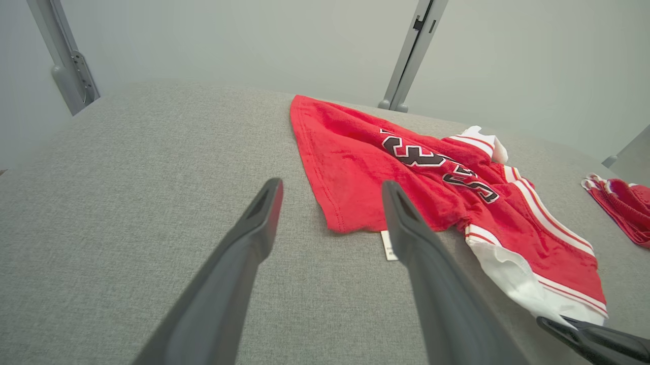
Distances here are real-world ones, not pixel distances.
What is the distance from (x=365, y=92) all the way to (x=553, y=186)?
1.888 ft

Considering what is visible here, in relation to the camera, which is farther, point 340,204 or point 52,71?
point 52,71

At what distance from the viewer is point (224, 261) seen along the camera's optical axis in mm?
68

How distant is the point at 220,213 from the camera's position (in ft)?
0.810

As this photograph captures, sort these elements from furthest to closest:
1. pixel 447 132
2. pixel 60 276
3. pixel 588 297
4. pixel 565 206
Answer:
pixel 447 132 > pixel 565 206 > pixel 588 297 > pixel 60 276

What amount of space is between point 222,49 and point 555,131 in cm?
122.3

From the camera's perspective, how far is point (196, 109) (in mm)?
369

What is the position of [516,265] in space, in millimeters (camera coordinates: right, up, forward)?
(175, -83, 218)

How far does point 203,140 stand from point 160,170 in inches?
2.65

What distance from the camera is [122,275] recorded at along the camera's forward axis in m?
0.194

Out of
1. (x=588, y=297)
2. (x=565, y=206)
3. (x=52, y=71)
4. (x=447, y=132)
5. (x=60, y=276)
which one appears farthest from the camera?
(x=52, y=71)

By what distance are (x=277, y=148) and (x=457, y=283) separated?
0.291 metres

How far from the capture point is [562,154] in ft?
1.703

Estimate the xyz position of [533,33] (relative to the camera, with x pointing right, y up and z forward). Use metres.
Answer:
(0.620, 0.415, 0.698)

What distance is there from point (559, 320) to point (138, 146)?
0.457 m

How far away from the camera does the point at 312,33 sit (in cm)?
70.6

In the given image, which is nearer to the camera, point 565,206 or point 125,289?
point 125,289

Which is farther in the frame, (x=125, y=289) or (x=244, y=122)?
(x=244, y=122)

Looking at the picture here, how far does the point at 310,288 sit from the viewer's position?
0.215 metres

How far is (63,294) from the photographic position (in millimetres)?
177

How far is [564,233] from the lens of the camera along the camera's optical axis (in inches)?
11.60

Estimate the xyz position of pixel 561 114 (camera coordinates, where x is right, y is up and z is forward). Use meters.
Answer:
(0.868, 0.218, 0.865)

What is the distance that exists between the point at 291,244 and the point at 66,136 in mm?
322
